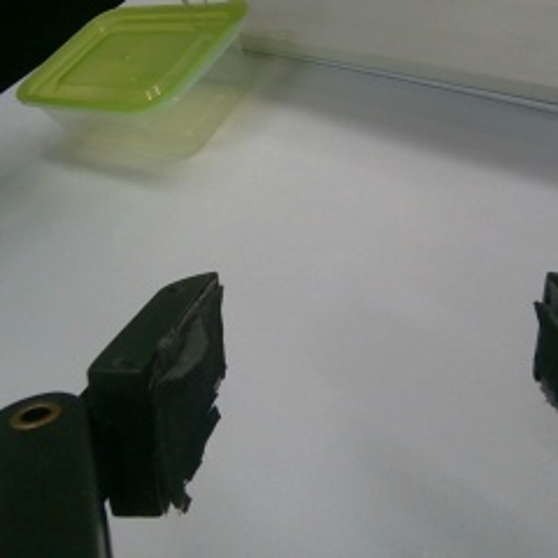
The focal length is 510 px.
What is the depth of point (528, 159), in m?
0.25
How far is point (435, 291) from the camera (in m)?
0.22
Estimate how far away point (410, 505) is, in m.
0.17
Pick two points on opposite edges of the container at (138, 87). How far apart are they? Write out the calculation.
Actual span ≈ 15.1 cm
Edge pixels: (26, 80), (245, 80)
Apparent span = 245 − 26 = 219 px
